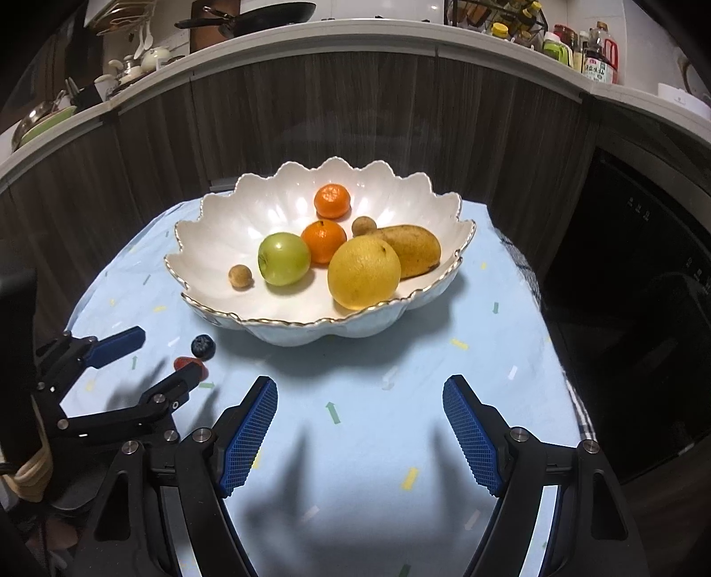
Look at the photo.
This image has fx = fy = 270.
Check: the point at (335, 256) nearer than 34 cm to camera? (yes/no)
Yes.
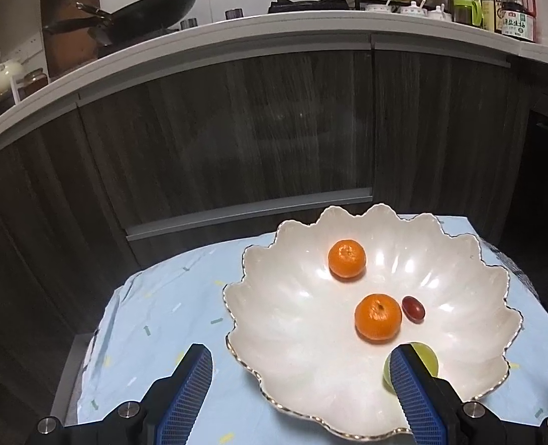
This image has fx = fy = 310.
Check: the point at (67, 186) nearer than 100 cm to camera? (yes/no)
Yes.
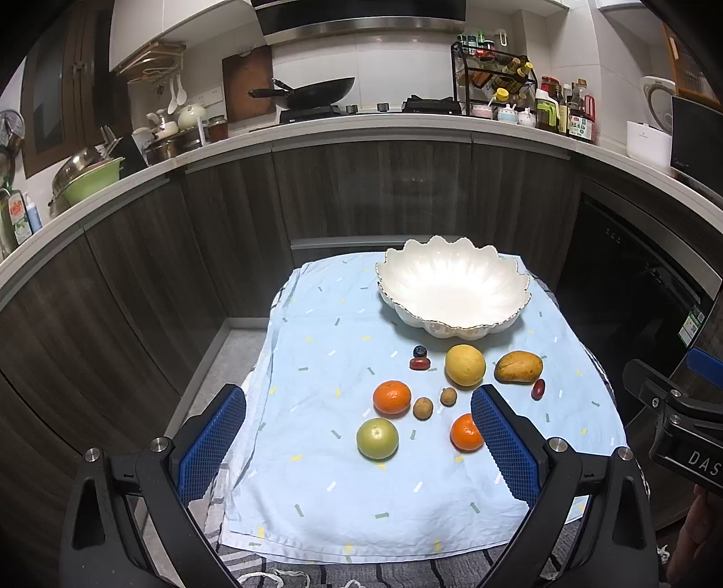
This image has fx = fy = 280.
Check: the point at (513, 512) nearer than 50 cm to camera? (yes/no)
Yes.
